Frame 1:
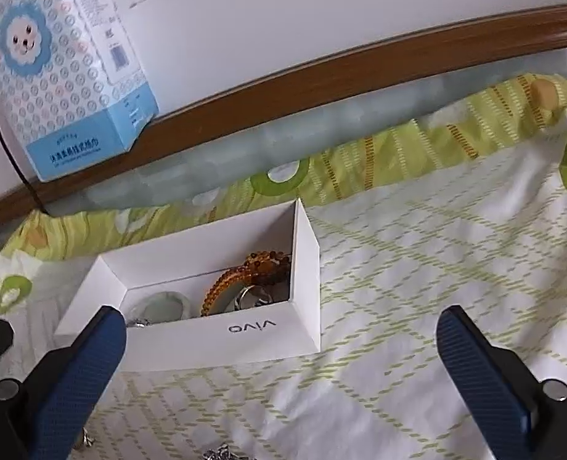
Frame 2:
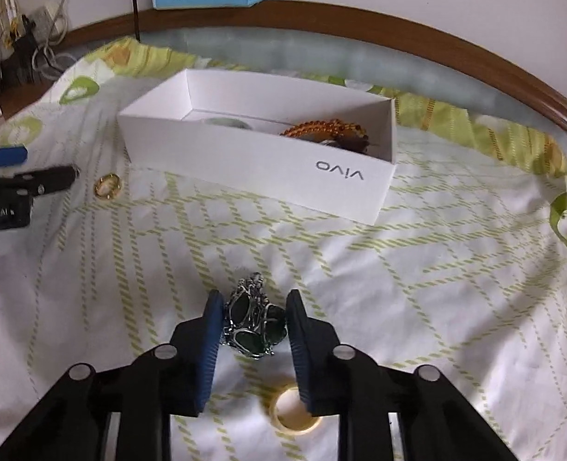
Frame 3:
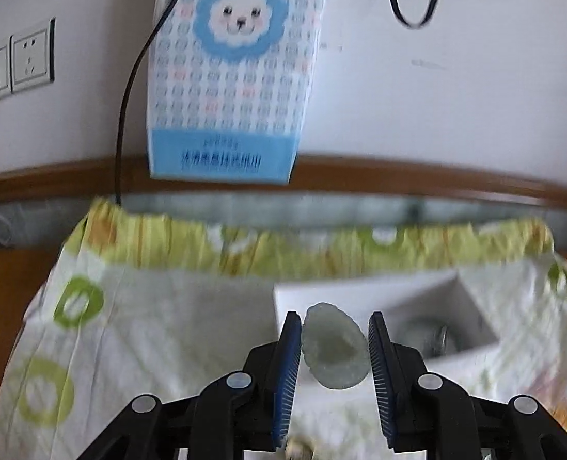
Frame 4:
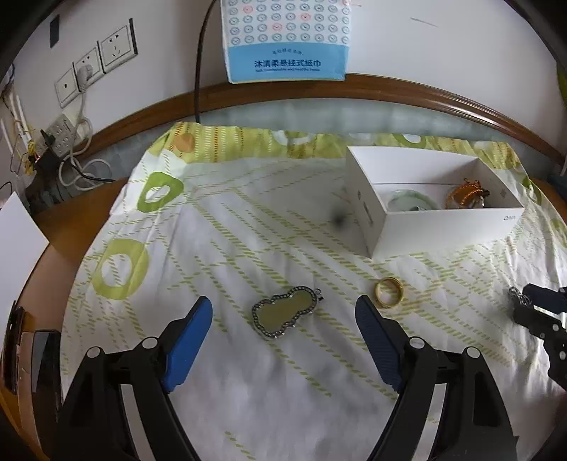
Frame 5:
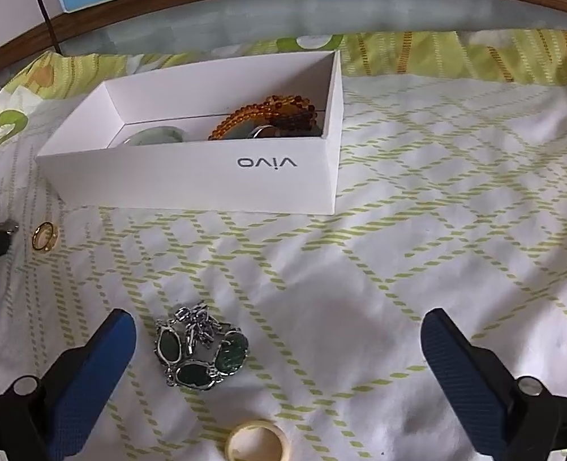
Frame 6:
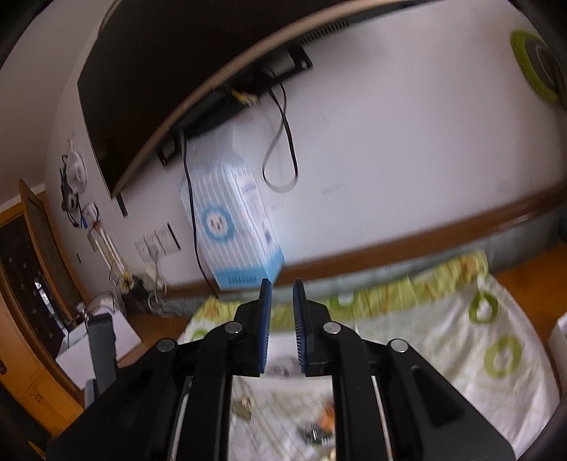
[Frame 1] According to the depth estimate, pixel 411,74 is 31.0 cm from the camera.
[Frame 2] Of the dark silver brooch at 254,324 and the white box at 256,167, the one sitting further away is the white box.
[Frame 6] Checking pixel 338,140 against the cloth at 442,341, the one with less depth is the cloth at 442,341.
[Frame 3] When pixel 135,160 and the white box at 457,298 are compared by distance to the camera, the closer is the white box at 457,298.
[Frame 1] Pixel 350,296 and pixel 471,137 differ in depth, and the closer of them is pixel 350,296.
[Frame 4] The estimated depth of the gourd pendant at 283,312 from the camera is 13.3 cm.
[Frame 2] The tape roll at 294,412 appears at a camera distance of 9.8 cm.
